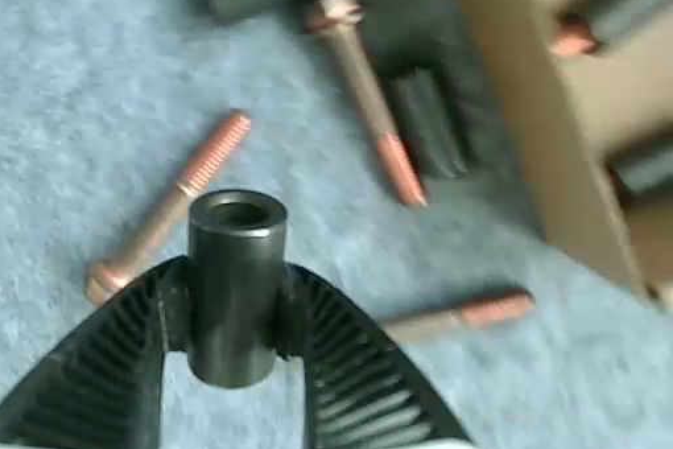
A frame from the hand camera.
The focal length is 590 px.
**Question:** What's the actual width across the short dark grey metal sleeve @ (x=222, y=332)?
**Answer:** 1.6 cm.

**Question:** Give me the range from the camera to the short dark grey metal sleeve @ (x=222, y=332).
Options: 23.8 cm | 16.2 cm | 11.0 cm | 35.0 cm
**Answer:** 11.0 cm

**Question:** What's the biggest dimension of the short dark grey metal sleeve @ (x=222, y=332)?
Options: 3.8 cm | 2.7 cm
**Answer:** 3.8 cm

